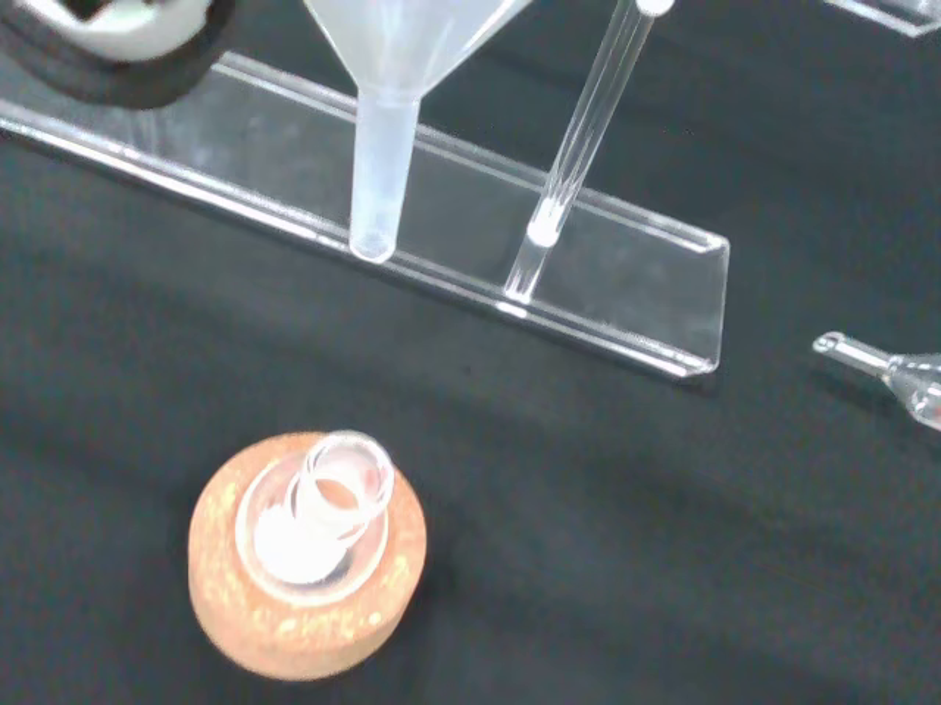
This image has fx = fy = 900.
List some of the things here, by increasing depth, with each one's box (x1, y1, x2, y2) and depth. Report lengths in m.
- clear glass dropper: [504, 0, 673, 304], 0.356 m
- clear plastic tray: [0, 54, 729, 377], 0.450 m

